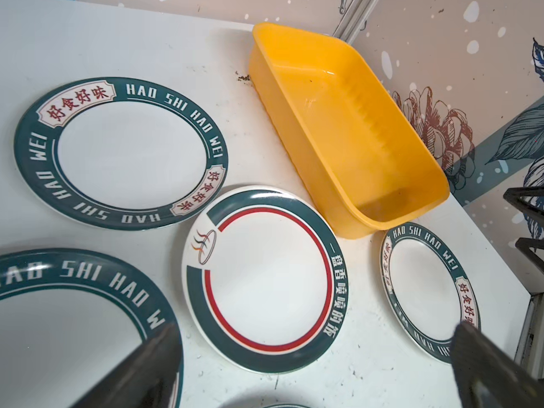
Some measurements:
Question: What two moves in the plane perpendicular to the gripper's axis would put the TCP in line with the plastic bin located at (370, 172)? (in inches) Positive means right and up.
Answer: [4.1, -5.1]

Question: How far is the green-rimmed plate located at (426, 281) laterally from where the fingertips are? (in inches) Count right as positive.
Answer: 6.7

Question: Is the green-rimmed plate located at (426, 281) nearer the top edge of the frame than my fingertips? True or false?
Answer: true

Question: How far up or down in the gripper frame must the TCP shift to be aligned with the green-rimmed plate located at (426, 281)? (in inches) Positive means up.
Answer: -9.2

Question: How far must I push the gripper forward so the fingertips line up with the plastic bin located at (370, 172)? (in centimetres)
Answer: 37.9

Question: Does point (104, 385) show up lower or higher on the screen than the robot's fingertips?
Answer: lower

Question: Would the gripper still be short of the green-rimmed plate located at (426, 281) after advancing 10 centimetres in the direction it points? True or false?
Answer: true

